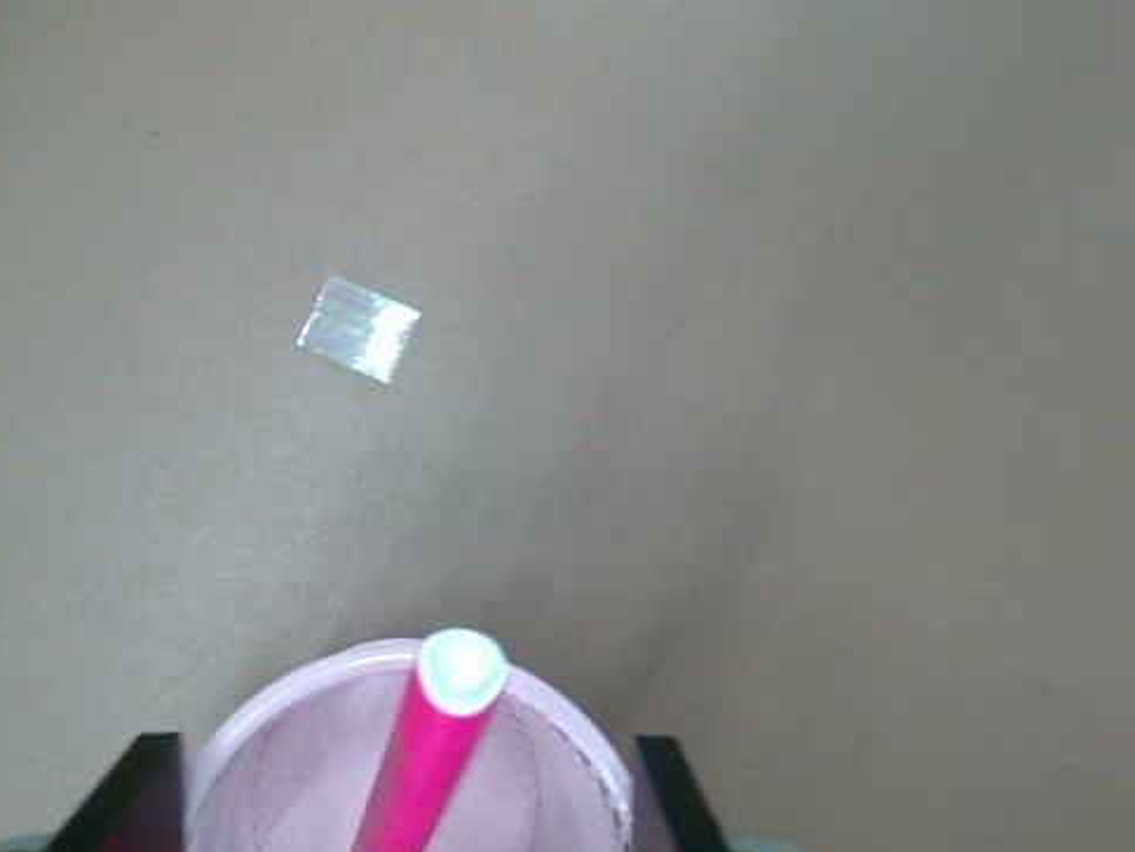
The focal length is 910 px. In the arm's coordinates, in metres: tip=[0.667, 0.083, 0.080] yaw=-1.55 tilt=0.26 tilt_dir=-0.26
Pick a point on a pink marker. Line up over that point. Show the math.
Pink marker: at (411, 787)
Where the gripper would land: (409, 767)
Error right in the image ≈ 0.001 m
Error up in the image ≈ 0.000 m
Image right, in the arm's axes = (cos(yaw), sin(yaw)) = (cos(-1.55), sin(-1.55)) = (0.021, -1.000)
Image up, in the arm's axes = (-sin(yaw), cos(yaw)) = (1.000, 0.021)
Move = error right × image right + error up × image up = 0.001 × (0.021, -1.000) + 0.000 × (1.000, 0.021) = (0.000, -0.001) m
Target = tip + move = (0.667, 0.083) + (0.000, -0.001) = (0.667, 0.082) m
Length of the move = √(0.000² + (-0.001)²) = 0.001 m
Lined up before moving (within 0.02 m)? 0.001 < 0.02, so yes
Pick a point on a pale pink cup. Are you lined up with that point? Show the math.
Pale pink cup: at (254, 801)
Where the gripper would land: (409, 767)
Error right in the image ≈ -0.035 m
Error up in the image ≈ -0.016 m
Image right, in the arm's axes = (cos(yaw), sin(yaw)) = (cos(-1.55), sin(-1.55)) = (0.021, -1.000)
Image up, in the arm's axes = (-sin(yaw), cos(yaw)) = (1.000, 0.021)
Move = error right × image right + error up × image up = -0.035 × (0.021, -1.000) + (-0.016) × (1.000, 0.021) = (-0.017, 0.035) m
Target = tip + move = (0.667, 0.083) + (-0.017, 0.035) = (0.650, 0.118) m
Length of the move = √((-0.017)² + 0.035²) = 0.039 m
Lined up (within 0.02 m)? 0.039 ≥ 0.02, so no
